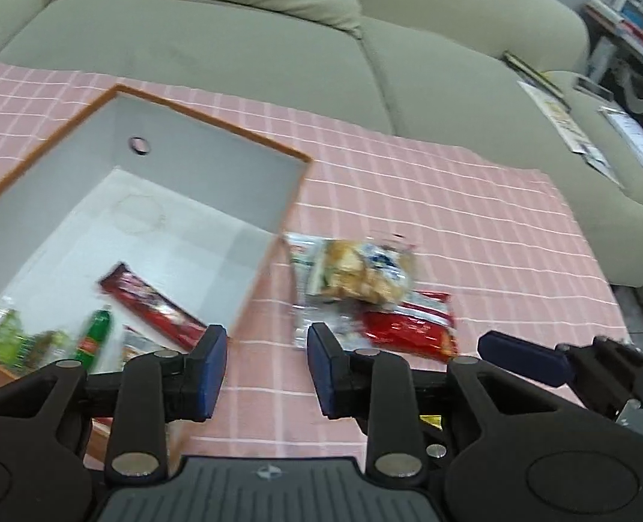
Estimate depth: the green packet at 5,338.

274mm.

How far away from the viewer does the red bar sit?

372mm.

Point to a red packet, then give the depth in millimeters.

410,328, 445mm

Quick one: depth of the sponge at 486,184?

No sponge in view.

